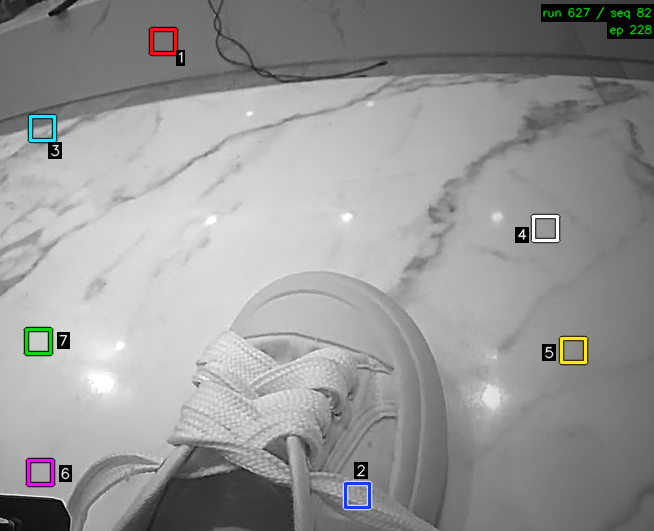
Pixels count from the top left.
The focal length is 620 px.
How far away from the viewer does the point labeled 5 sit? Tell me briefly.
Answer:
About 0.305 meters.
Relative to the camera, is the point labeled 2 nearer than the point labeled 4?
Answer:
yes
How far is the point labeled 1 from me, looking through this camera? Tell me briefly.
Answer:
About 1.670 meters.
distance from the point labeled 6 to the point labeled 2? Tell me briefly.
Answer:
They're about 0.218 meters apart.
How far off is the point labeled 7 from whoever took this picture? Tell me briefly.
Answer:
Depth: 0.391 meters.
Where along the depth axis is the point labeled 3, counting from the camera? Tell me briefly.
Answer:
Roughly 0.672 meters.
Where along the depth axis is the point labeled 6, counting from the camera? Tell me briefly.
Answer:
It's 0.310 meters away.
